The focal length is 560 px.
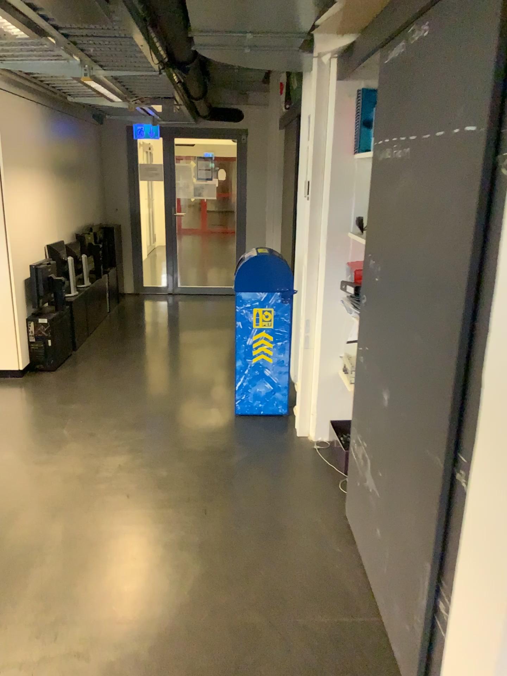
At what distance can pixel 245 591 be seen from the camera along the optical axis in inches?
84.6

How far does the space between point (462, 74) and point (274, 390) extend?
2.54 metres

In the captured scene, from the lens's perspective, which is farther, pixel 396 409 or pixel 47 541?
pixel 47 541

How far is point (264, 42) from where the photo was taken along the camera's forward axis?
107 inches

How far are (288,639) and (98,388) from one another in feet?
8.51

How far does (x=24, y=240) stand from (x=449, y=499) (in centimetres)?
380

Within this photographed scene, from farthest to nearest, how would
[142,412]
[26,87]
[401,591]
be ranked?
[26,87] → [142,412] → [401,591]

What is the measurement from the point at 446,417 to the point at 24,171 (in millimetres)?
3814

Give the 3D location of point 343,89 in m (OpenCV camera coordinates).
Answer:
(0.47, -1.25, 2.90)

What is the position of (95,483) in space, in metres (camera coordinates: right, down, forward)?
(-0.80, 0.78, 2.86)

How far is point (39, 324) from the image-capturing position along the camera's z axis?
14.2ft

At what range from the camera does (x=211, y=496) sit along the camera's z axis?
9.14 ft

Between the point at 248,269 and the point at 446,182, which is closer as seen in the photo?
the point at 446,182

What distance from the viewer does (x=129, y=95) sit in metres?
4.20

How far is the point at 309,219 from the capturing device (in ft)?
11.5

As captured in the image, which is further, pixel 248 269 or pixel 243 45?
pixel 248 269

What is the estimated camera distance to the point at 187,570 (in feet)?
7.41

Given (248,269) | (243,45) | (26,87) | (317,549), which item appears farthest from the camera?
(26,87)

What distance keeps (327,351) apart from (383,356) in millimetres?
1220

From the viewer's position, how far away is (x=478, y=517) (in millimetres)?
1117

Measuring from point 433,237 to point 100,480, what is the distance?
2.13m

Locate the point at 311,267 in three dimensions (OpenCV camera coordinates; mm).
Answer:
(344, -371, 3258)

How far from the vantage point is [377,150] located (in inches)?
82.8
